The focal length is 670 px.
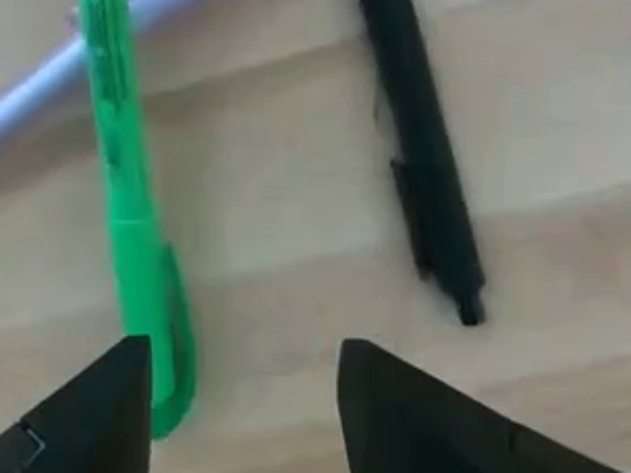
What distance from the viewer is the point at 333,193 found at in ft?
0.539

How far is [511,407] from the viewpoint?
0.190 metres

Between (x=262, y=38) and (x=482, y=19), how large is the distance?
4.7 cm

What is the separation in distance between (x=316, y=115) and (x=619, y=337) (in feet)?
0.314

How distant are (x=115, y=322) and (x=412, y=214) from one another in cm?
8.0

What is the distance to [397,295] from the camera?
17.6 centimetres

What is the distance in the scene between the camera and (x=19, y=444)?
6.4cm

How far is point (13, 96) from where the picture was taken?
0.146 m

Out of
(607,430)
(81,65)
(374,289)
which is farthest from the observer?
(607,430)

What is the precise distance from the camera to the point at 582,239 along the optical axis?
0.174m

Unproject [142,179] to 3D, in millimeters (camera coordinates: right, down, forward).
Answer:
(-39, -13, 146)

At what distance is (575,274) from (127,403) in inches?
5.12

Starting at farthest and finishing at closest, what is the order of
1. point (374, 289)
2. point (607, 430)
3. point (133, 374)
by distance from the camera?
point (607, 430), point (374, 289), point (133, 374)

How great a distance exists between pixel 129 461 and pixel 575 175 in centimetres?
12.6

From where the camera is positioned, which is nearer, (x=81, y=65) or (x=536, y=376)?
(x=81, y=65)

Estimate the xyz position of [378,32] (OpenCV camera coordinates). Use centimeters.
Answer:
(1.2, -4.3, 14.8)

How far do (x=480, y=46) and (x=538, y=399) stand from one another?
0.094 m

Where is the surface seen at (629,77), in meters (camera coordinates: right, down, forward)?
(0.066, -0.034, 0.161)

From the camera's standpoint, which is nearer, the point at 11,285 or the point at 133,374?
the point at 133,374

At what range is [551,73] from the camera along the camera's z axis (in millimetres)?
159

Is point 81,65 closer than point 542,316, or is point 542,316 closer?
point 81,65

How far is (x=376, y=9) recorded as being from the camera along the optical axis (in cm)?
14.5

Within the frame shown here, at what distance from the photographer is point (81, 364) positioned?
0.578 ft
